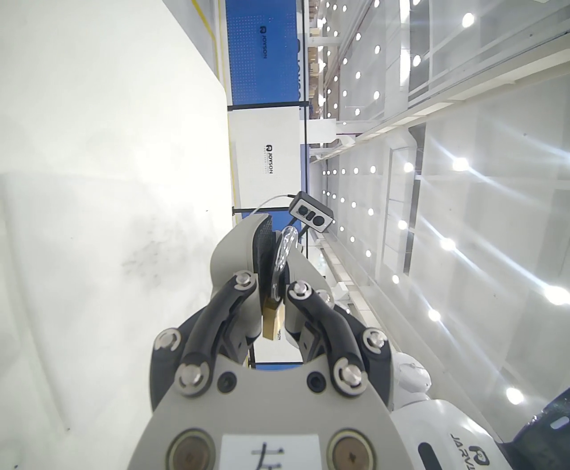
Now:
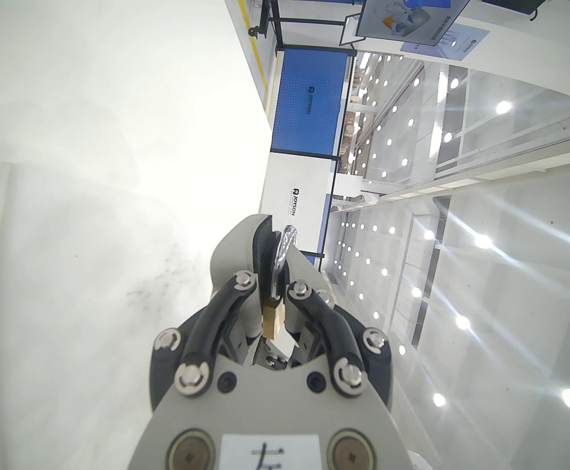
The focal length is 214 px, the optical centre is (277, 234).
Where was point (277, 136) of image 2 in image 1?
[237, 90]
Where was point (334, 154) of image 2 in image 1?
[301, 99]
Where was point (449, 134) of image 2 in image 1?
[417, 57]
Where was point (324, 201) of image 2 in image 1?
[299, 153]
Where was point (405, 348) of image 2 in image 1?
[398, 277]
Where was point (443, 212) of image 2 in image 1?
[419, 142]
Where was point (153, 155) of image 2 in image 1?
[107, 138]
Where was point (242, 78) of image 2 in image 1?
[176, 38]
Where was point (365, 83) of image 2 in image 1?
[323, 11]
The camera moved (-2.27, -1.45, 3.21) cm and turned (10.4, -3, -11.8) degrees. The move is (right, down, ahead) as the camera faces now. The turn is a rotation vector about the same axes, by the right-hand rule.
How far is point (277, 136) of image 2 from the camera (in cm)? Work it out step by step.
Same point in image 1: (237, 90)
Lens distortion: small
With the camera's turn undone = (237, 90) rotated by (-10.4, 3, 11.8) degrees = (275, 138)
Disparity in x = 275 - 277 = -2 px, too small to triangulate
Depth ≈ 303.5 cm
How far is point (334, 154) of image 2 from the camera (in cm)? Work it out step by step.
Same point in image 1: (301, 99)
Lens distortion: small
With the camera's turn undone = (301, 99) rotated by (-10.4, 3, 11.8) degrees = (331, 155)
Disparity in x = 331 - 334 = -3 px, too small to triangulate
Depth ≈ 295.6 cm
